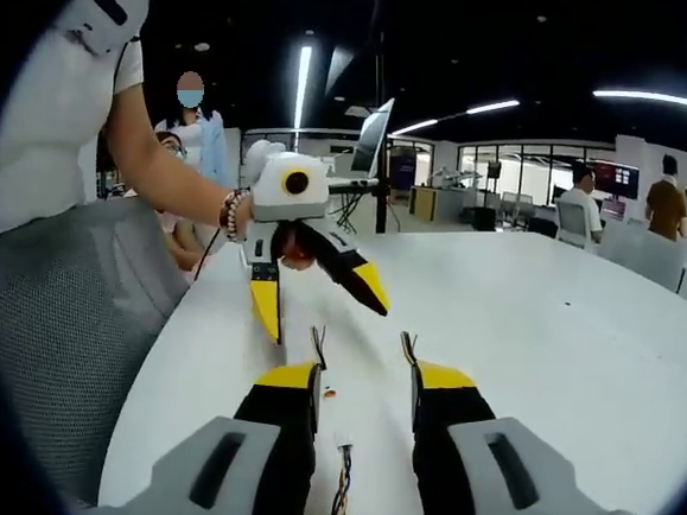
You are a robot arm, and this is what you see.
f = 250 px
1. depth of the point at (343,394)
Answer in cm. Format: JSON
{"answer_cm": 18.0}
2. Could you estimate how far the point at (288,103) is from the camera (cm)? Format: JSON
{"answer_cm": 453.3}
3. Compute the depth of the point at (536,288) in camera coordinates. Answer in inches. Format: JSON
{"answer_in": 13.8}
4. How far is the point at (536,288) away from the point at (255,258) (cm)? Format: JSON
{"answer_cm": 44.9}
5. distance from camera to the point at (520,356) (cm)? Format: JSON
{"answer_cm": 20.0}
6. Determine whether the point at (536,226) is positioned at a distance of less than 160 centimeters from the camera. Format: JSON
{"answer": false}
